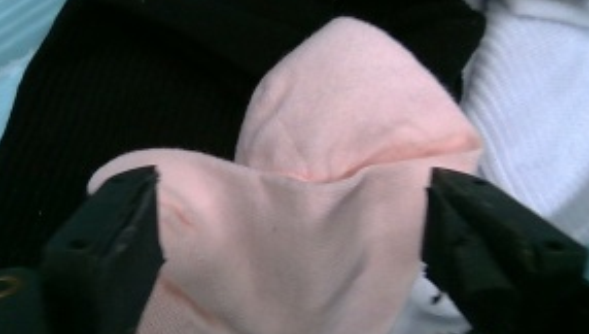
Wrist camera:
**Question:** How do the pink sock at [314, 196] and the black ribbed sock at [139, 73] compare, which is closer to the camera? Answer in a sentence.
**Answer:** Looking at the pink sock at [314, 196] and the black ribbed sock at [139, 73], the camera sits closer to the pink sock.

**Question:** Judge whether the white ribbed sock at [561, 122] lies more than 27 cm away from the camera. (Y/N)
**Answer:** N

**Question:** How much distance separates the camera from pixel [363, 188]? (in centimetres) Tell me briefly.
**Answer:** Looking through the camera, pixel [363, 188] is about 11.8 cm away.

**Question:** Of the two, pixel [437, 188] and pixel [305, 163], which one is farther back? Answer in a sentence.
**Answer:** Between pixel [305, 163] and pixel [437, 188], the one that lies farther from the camera is pixel [305, 163].

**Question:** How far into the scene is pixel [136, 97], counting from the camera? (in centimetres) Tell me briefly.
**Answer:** Pixel [136, 97] is at a depth of 14.0 cm.

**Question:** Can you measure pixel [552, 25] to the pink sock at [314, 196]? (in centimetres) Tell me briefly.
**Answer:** Straight-line distance, pixel [552, 25] to the pink sock at [314, 196]: 10.9 cm.

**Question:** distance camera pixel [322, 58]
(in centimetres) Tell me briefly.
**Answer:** Along the camera's viewing axis, pixel [322, 58] is 12.3 cm out.

